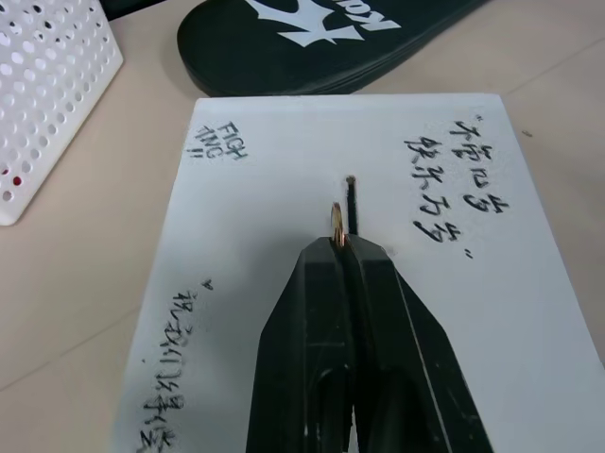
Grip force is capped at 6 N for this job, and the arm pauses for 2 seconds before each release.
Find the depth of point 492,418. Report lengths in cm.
About 8.8 centimeters
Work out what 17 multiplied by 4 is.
17 multiplied by 4 is 68.
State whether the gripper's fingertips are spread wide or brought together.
Brought together
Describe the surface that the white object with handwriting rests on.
A plain beige surface
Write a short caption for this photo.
Gripper holding a coin near a slot
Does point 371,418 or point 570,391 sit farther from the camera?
Point 570,391
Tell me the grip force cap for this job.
The grip force is capped at 6 N.
